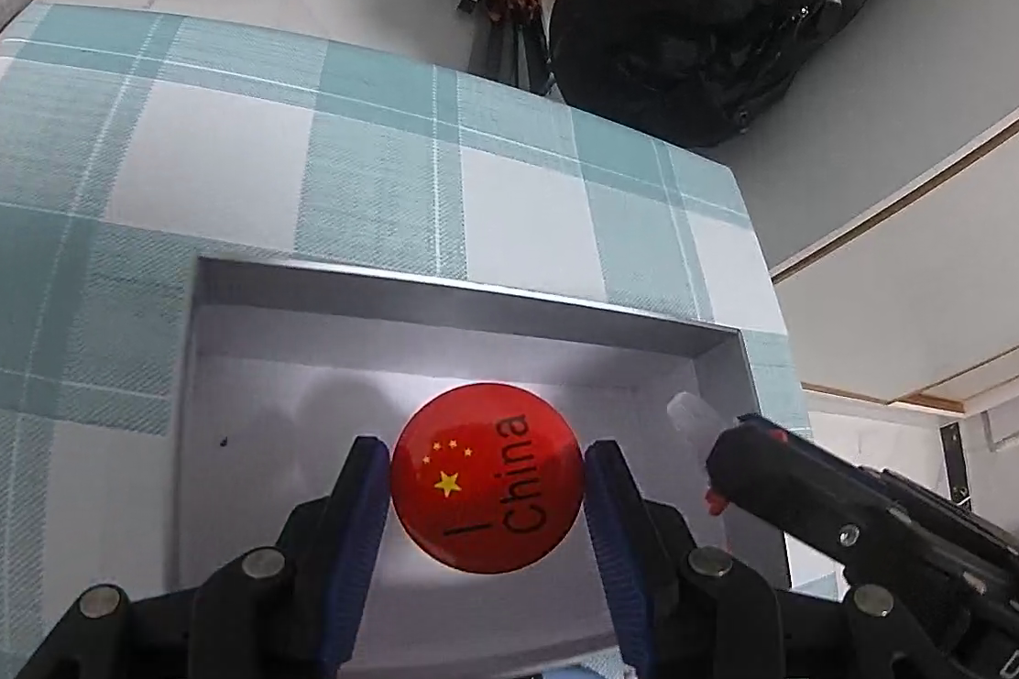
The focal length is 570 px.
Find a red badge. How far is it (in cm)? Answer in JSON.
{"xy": [486, 465], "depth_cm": 10.9}
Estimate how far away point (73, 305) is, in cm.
14.9
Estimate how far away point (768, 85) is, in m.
0.422
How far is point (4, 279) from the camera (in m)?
0.138
